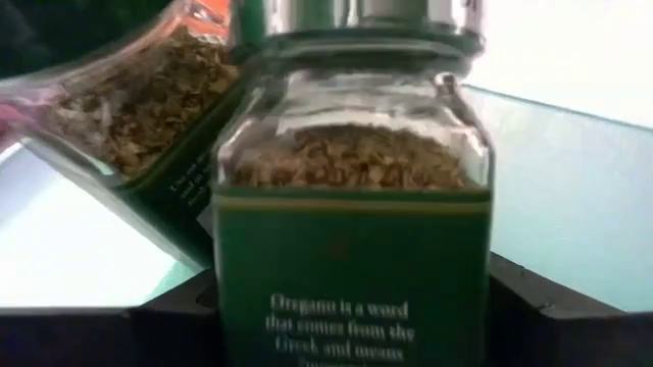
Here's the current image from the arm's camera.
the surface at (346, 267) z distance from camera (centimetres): 5.6
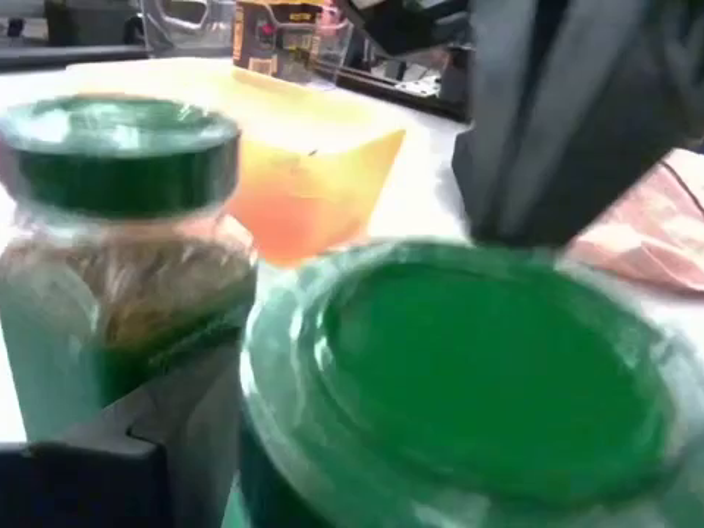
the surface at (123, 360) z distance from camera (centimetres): 7.8
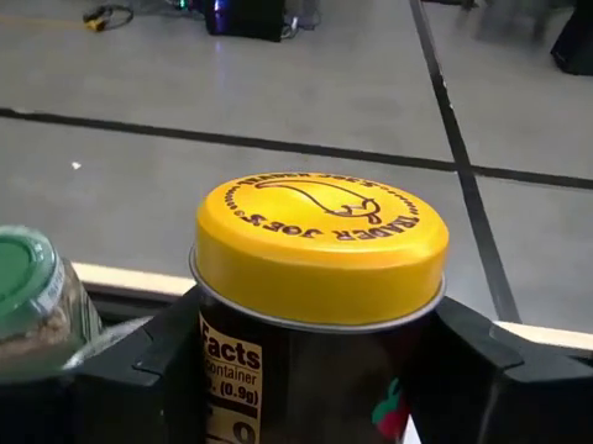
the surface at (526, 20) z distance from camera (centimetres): 310.4
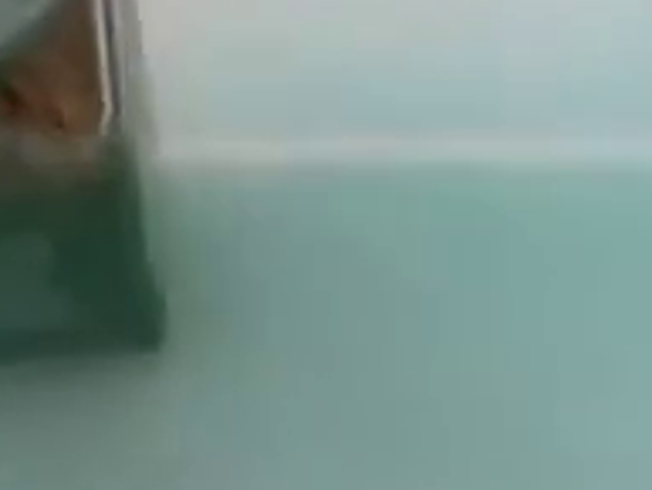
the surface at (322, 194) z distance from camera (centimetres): 19.1
